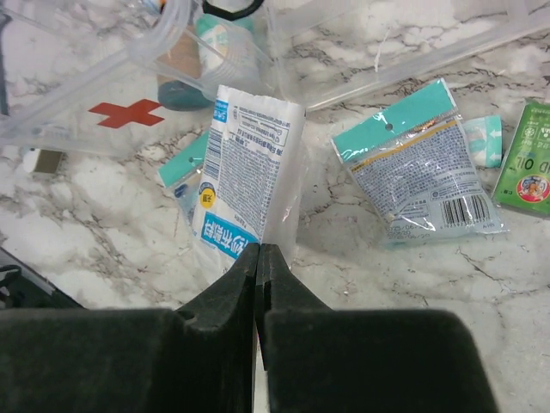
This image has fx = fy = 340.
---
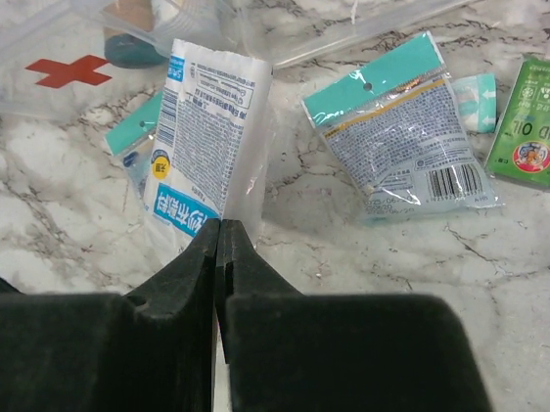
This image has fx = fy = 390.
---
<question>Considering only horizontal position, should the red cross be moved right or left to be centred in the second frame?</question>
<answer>Right</answer>
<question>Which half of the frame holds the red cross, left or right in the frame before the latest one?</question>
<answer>Left</answer>
